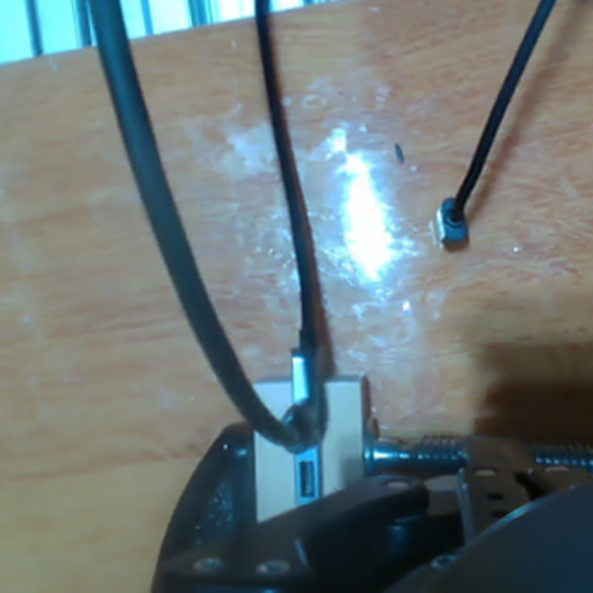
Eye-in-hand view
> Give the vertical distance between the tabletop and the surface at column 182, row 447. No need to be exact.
0 centimetres
